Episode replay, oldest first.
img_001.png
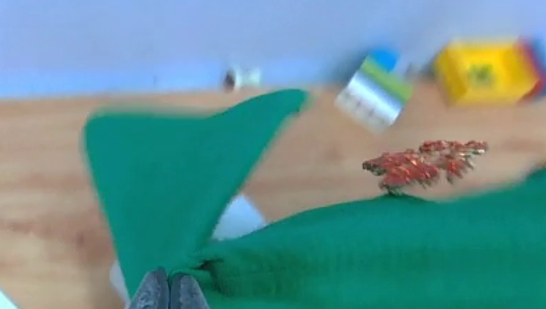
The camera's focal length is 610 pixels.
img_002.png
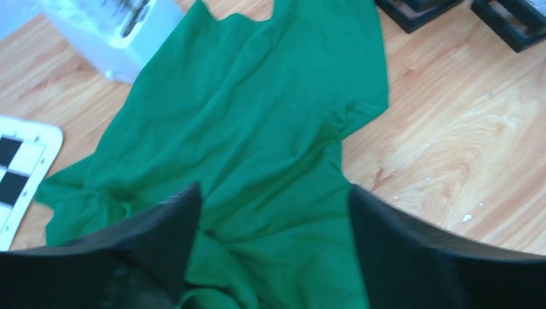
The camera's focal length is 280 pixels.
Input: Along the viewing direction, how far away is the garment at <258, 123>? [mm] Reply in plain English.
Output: About 264 mm from the camera.
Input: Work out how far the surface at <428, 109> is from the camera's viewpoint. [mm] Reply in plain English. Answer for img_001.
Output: It's 756 mm away.
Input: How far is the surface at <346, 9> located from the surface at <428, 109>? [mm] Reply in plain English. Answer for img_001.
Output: The distance is about 192 mm.
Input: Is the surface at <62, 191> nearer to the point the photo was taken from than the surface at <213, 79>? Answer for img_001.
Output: yes
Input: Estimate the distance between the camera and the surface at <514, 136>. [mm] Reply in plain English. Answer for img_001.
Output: Estimated at 786 mm.
